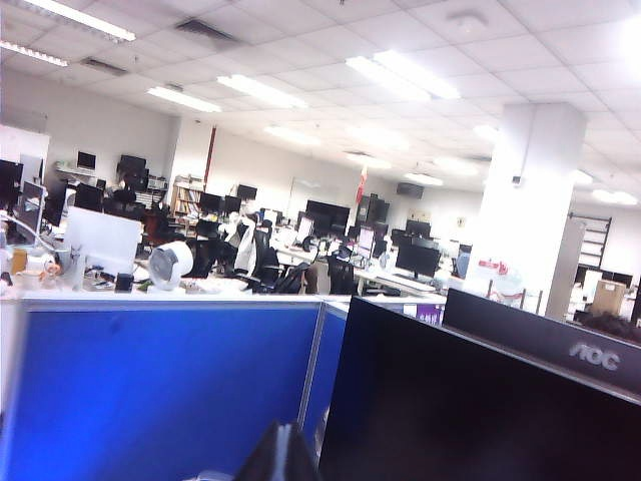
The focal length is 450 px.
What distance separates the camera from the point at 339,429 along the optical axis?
0.79 m

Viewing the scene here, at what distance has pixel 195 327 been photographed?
0.85m

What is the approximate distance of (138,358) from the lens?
79.5 centimetres

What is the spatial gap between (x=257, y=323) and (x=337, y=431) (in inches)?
10.58

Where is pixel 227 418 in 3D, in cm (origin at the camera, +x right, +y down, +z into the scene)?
(-20.1, 36.6, 93.4)

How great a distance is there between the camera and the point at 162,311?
80.5cm

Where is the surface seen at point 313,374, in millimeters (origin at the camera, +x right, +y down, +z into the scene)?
(-28, 312, 1052)

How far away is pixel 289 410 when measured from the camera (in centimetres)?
103.5

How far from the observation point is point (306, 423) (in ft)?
3.45

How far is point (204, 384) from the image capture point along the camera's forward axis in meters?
0.89

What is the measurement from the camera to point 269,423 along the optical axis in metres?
1.00

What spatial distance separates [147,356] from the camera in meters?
0.80

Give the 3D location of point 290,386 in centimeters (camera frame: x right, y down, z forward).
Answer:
(-7.9, 33.1, 102.5)
